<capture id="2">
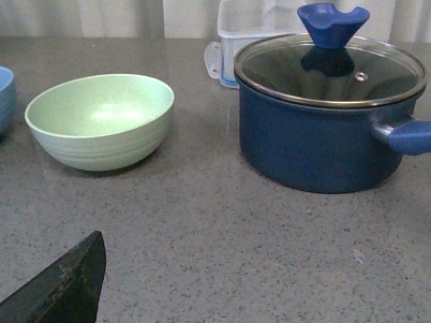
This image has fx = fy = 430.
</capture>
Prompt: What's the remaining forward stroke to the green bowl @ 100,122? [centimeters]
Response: Depth-wise, along the approach, the green bowl @ 100,122 lies in front of the fingers by 32.9 centimetres.

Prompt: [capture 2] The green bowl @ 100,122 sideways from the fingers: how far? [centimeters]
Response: To be in line with the green bowl @ 100,122, the fingertips should slide 15.5 centimetres left.

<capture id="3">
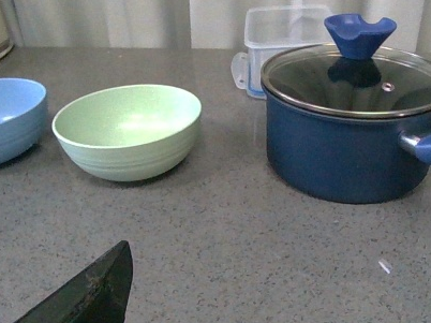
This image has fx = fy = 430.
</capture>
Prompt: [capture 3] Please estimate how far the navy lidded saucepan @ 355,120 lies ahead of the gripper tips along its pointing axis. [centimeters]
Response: Along where the gripper points, the separation between its tips and the navy lidded saucepan @ 355,120 is 21.5 centimetres.

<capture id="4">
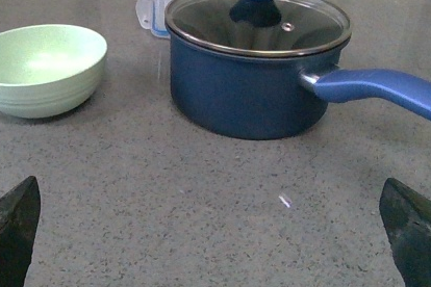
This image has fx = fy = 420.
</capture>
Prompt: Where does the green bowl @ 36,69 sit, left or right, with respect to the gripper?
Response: Relative to my fingers, the green bowl @ 36,69 is on my left.

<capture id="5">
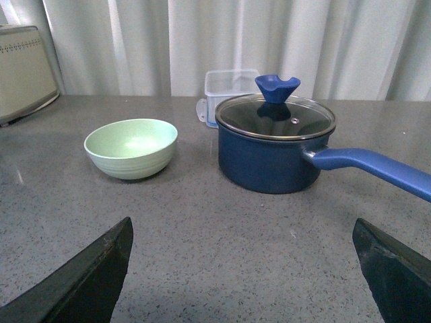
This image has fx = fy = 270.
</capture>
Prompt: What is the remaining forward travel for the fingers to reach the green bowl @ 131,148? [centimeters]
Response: Projected onto the approach axis, the distance from the fingertips to the green bowl @ 131,148 comes to 32.9 centimetres.

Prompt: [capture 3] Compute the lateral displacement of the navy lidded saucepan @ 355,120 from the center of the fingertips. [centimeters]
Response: The lateral move that lines the hand up with the navy lidded saucepan @ 355,120 is 6.0 centimetres right.

